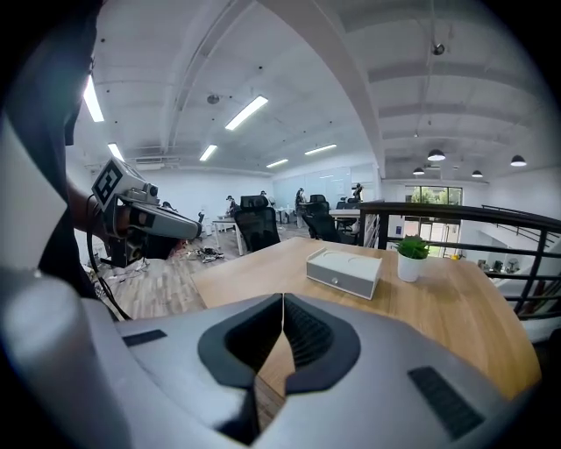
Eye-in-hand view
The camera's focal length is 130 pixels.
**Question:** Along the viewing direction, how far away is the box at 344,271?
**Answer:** approx. 1.3 feet

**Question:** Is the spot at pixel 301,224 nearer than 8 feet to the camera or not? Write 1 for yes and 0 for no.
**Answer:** 0

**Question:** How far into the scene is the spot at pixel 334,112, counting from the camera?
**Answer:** approx. 9.5 feet

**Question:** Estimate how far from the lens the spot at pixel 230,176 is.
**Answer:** approx. 18.8 feet

